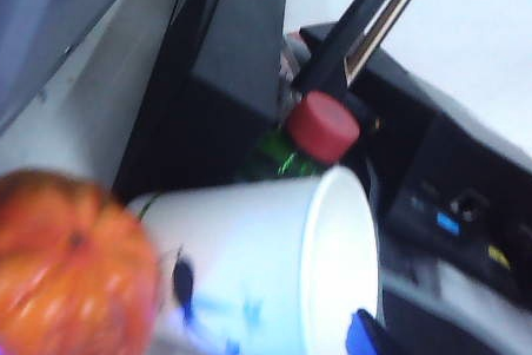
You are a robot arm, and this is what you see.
Operator: To slide the orange seen at x=37, y=280 away from the red-capped bottle seen at x=324, y=125, which way do I push it, right or left, from the camera's view?
Robot: left
Operator: Imagine showing someone this image flipped left-to-right; which object would they see farther left, the orange seen at x=37, y=280 or the red-capped bottle seen at x=324, y=125?
Robot: the red-capped bottle
Operator: In a re-render with exponential distance fog, which would show weaker contrast, the orange seen at x=37, y=280 or the red-capped bottle seen at x=324, y=125?
Robot: the red-capped bottle
